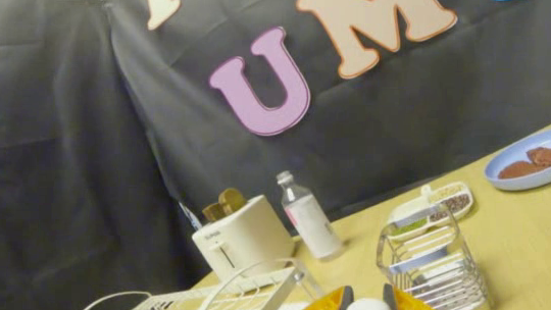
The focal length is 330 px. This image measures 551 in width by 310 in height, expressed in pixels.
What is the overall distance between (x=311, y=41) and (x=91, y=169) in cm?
82.1

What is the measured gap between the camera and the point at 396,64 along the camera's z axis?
0.81 meters

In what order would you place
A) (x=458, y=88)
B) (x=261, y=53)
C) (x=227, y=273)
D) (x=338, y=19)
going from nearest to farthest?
(x=227, y=273) < (x=458, y=88) < (x=338, y=19) < (x=261, y=53)

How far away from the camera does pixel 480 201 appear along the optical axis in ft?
1.46

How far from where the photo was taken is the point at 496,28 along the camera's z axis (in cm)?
64.8

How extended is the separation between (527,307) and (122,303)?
97.5 centimetres

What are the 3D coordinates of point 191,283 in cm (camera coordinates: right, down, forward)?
(-30.6, 47.4, 101.6)

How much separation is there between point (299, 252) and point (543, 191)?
507 millimetres

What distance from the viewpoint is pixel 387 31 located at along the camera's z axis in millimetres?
799

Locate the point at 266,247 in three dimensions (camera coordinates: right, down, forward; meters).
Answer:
(-0.024, 0.203, 0.631)

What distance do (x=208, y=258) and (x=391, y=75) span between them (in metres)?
0.68

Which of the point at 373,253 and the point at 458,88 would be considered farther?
the point at 458,88

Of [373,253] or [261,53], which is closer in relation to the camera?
[373,253]

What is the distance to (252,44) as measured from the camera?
3.258 feet

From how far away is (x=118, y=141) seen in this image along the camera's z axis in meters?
1.10

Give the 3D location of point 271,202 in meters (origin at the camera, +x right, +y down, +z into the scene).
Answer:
(-0.016, 0.176, 1.090)

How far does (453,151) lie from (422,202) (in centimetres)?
32.5

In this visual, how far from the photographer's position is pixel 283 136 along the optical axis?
3.349 ft

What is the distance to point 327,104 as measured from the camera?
933 millimetres

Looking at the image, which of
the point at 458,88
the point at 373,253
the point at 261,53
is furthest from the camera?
the point at 261,53

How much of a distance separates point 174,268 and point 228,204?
487 mm

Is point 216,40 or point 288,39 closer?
point 288,39

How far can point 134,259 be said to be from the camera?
0.93 metres
